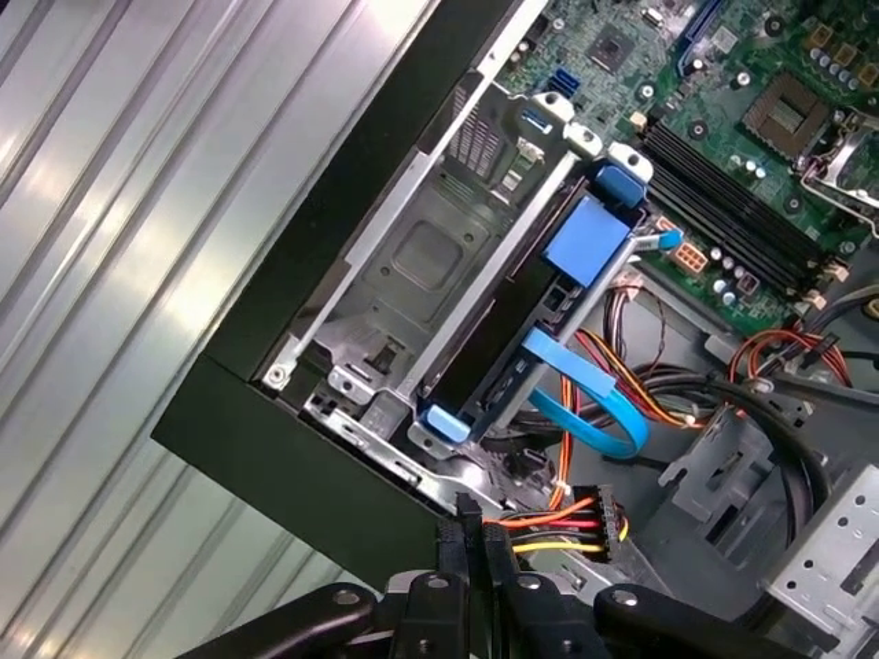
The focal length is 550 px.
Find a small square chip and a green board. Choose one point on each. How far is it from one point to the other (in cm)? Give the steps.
Small square chip: pixel (789, 113), depth ≈ 32.4 cm
Green board: pixel (736, 47), depth ≈ 32.2 cm
Offset across the image ≈ 5.1 cm
Depth offset = 32.4 - 32.2 = 0.2 cm
Total distance = √(offset across the image² + depth offset²) = √(5.1² + 0.2²) = 5.1 cm
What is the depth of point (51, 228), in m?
0.347
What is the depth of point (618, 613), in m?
0.102
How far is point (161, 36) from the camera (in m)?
0.336
